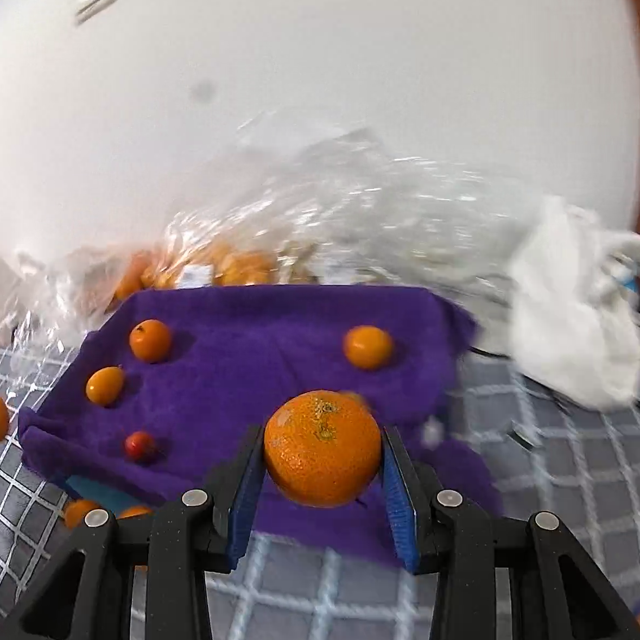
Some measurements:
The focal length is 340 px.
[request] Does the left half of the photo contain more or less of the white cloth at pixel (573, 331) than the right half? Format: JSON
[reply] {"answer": "less"}
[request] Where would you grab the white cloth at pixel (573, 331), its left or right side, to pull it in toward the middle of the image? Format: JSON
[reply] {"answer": "left"}
